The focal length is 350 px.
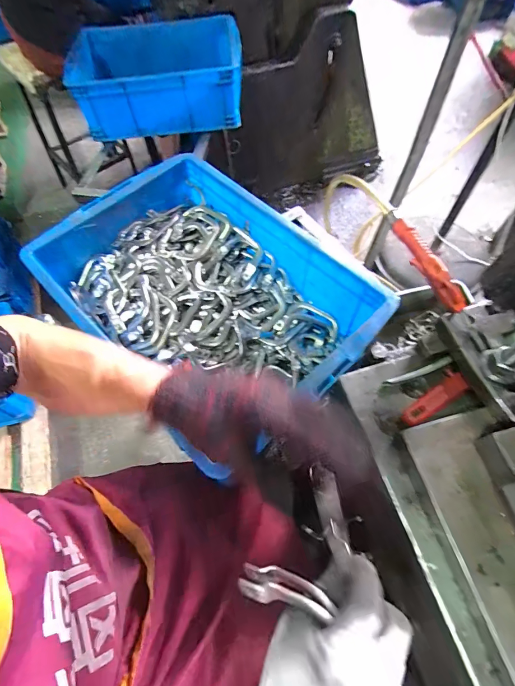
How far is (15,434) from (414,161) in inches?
57.41

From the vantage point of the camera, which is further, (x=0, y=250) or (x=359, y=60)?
(x=359, y=60)

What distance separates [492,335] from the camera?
0.392 m

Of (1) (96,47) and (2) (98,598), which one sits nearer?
(2) (98,598)

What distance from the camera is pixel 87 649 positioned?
316 mm

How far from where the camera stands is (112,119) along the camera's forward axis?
1062mm

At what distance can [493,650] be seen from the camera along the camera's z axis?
303 mm

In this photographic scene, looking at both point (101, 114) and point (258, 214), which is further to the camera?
point (101, 114)

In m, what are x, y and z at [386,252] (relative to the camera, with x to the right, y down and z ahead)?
(0.510, -0.358, 1.414)

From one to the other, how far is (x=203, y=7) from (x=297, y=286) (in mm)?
1095

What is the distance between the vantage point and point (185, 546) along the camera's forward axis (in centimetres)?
47.9

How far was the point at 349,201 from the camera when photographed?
175.0 cm

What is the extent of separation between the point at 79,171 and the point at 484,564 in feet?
7.294

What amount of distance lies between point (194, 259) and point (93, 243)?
18.9cm

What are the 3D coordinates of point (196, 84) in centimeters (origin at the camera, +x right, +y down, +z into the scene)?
(-17.0, -71.3, 97.9)

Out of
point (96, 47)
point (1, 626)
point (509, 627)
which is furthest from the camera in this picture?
point (96, 47)

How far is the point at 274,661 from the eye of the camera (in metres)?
0.228

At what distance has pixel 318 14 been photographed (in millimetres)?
1200

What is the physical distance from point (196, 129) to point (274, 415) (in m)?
1.117

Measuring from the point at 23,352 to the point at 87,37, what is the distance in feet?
4.328

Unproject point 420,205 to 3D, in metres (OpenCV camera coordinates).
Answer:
(0.853, -0.720, 1.879)

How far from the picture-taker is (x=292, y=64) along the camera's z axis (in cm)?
132.2

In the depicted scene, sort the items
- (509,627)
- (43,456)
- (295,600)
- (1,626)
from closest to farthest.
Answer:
(1,626), (295,600), (509,627), (43,456)
